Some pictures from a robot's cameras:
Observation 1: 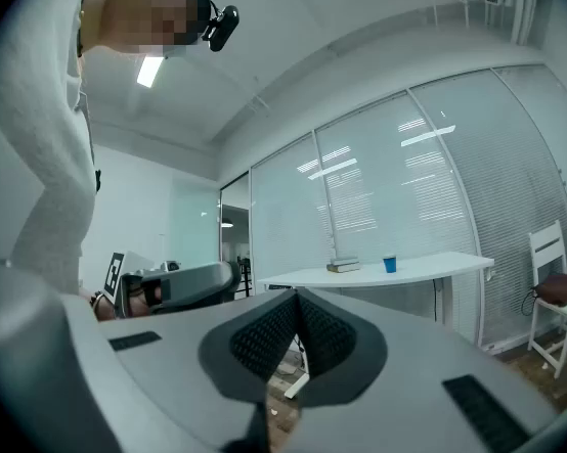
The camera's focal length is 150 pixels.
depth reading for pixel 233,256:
2.70 m
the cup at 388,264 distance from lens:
0.65 m
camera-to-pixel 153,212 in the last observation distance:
1.93 m
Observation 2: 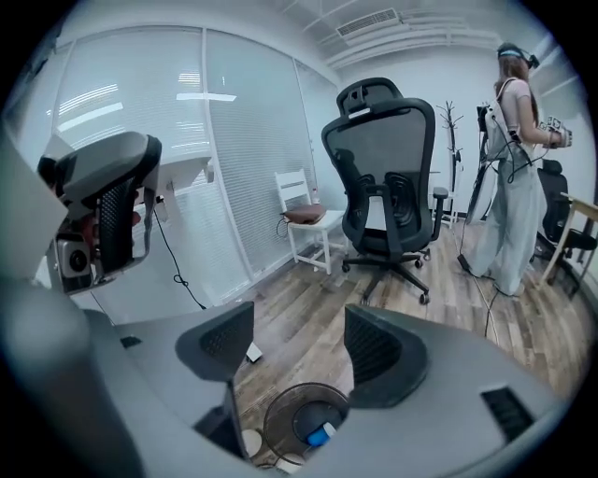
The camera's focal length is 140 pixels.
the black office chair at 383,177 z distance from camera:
0.57 m
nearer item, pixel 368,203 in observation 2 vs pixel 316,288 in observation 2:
pixel 368,203 in observation 2
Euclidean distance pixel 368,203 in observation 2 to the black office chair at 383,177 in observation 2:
0.14 m
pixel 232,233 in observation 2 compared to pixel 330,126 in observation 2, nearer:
pixel 330,126 in observation 2
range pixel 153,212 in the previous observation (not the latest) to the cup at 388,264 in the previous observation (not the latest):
2.78 m
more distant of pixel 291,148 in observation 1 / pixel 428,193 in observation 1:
pixel 291,148 in observation 1
